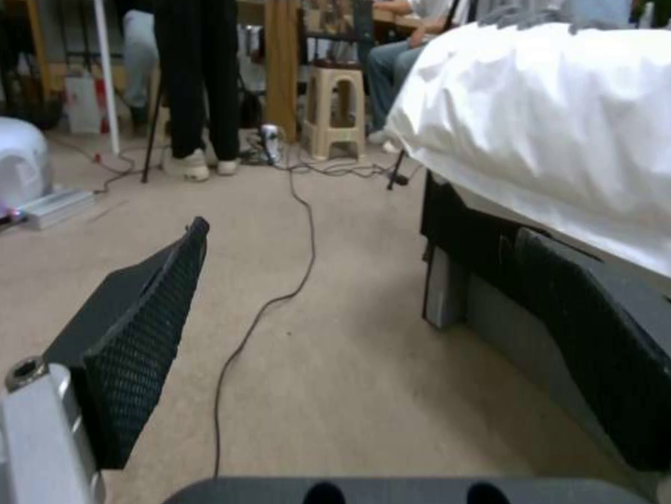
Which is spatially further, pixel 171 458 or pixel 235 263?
pixel 235 263

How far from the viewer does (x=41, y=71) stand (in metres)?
3.479

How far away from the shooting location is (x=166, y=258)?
0.102 metres

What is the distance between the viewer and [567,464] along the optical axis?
2.216 ft

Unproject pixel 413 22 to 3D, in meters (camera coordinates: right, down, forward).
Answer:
(0.583, -1.282, 2.713)

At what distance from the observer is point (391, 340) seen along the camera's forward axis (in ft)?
3.106

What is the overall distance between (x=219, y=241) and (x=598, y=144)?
116.7 cm

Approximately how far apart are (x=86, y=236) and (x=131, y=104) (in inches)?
54.41

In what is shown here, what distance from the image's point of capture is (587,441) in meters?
0.715

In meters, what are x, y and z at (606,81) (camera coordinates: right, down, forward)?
(0.366, -0.173, 0.488)

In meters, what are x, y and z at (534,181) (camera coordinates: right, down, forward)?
(0.304, -0.080, 0.557)

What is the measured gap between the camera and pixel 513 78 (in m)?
0.593

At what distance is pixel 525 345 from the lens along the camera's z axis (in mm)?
851

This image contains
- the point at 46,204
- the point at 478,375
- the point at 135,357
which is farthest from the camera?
the point at 46,204

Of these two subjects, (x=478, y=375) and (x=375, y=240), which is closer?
(x=478, y=375)

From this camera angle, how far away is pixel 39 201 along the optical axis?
4.627ft

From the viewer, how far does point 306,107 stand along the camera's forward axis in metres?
2.529

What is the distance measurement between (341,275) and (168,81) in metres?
1.193

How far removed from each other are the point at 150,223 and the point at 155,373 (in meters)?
1.523

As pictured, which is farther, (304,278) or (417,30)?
(417,30)

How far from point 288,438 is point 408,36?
269.7cm

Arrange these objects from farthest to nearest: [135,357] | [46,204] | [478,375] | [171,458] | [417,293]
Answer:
1. [46,204]
2. [417,293]
3. [478,375]
4. [171,458]
5. [135,357]

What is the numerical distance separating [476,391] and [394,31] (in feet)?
8.518
